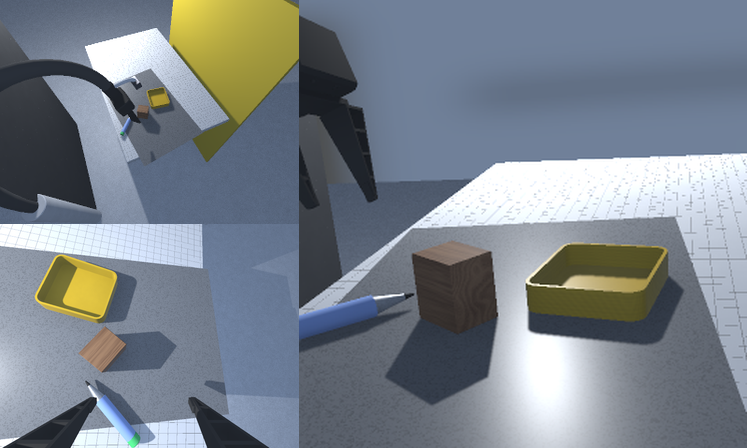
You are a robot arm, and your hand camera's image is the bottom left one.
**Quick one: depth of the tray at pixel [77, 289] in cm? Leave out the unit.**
26.5

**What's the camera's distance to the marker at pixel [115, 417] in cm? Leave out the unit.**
21.6

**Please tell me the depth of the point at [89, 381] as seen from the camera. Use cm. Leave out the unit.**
23.6

